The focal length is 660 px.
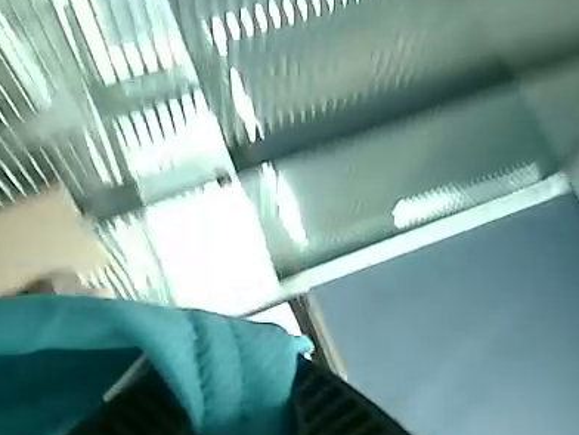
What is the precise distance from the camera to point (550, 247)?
4.606ft

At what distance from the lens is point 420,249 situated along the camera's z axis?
1402 mm

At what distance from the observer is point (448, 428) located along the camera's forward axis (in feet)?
4.281

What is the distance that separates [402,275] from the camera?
1384mm

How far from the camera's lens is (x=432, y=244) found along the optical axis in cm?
140.4

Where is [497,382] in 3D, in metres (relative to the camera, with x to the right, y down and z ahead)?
(0.419, 0.332, 1.327)

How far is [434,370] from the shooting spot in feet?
4.381

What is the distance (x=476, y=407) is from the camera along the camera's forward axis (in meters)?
1.314

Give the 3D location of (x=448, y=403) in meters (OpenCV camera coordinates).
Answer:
(0.320, 0.373, 1.318)

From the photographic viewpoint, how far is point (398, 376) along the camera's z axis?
1.334 m

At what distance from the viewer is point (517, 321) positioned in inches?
53.52
